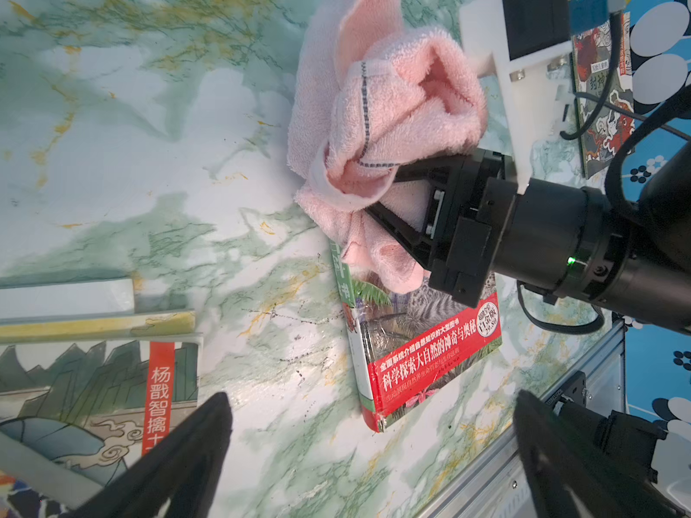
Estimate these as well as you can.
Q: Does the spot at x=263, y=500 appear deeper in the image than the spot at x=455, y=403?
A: No
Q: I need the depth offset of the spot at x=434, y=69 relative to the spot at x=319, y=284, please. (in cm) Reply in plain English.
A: Estimated -11.2 centimetres.
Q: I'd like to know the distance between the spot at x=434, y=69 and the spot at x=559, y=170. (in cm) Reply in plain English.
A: Straight line: 41.2 centimetres.
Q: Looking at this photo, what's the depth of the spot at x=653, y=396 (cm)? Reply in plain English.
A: 57.8 centimetres from the camera.
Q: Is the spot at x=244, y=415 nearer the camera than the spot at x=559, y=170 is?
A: Yes
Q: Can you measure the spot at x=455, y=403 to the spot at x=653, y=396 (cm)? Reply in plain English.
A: It comes to 57.9 centimetres.
